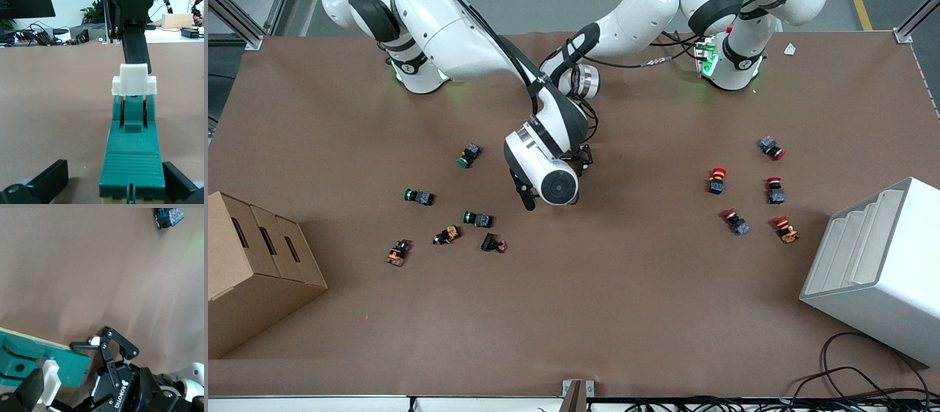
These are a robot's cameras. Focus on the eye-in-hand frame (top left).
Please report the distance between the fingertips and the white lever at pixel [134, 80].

88 millimeters.

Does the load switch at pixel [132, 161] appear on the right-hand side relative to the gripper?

Yes.

